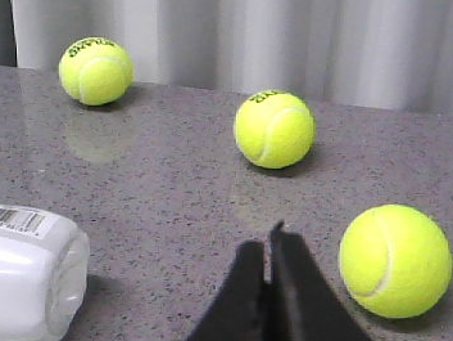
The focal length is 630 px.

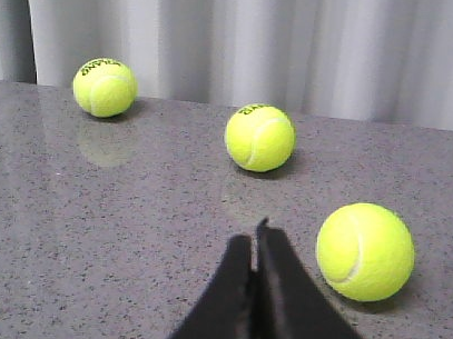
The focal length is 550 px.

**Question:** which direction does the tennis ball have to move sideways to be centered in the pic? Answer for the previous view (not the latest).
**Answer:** Left

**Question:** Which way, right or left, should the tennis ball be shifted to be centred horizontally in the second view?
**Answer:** Left

